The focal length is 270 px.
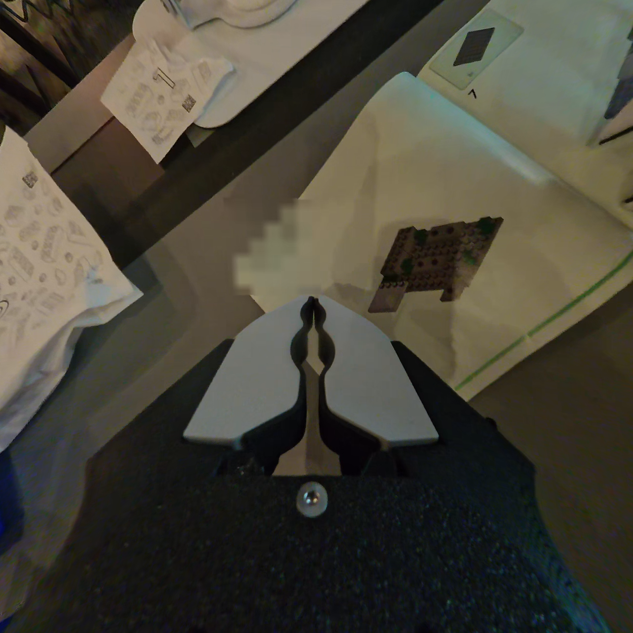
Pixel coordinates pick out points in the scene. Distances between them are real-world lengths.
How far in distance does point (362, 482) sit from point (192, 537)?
3.1cm

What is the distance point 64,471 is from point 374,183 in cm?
33.4

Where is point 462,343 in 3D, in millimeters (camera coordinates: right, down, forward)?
(90, 17, 163)

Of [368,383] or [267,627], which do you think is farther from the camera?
[368,383]

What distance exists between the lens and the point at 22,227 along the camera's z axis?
8.77 inches

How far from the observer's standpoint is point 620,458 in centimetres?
14.4

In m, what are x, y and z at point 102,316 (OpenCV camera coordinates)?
(-0.158, 0.000, 0.196)

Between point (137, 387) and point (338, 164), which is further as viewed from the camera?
point (137, 387)

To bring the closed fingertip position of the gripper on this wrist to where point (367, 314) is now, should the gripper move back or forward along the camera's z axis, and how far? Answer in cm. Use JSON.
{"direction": "forward", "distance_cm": 3.6}

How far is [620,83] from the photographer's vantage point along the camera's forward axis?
159mm

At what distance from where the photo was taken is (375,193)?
175 mm

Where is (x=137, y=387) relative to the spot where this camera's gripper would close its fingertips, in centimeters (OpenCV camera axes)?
(-14.4, 6.7, 7.2)

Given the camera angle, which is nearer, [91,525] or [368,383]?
[91,525]

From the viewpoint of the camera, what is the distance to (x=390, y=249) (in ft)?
0.57

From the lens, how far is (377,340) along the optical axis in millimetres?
96

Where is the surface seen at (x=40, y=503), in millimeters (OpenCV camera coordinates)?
(-233, 158, 224)

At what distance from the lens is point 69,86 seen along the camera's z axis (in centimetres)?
126.1

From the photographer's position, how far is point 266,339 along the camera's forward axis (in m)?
0.10

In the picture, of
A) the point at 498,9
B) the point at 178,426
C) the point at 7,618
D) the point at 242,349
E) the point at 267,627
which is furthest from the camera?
the point at 7,618

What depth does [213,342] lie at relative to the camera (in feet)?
0.68

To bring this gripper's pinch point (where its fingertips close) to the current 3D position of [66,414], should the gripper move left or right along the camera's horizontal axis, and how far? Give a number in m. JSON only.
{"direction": "left", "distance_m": 0.213}

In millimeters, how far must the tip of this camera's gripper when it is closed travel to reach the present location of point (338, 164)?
105

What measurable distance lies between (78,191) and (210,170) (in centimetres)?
13.9

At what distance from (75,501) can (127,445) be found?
25.0cm

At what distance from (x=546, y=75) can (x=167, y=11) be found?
29.6cm

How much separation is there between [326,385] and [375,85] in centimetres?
22.9

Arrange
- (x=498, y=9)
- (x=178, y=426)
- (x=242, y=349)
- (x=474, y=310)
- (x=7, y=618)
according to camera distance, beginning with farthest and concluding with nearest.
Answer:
(x=7, y=618), (x=498, y=9), (x=474, y=310), (x=242, y=349), (x=178, y=426)
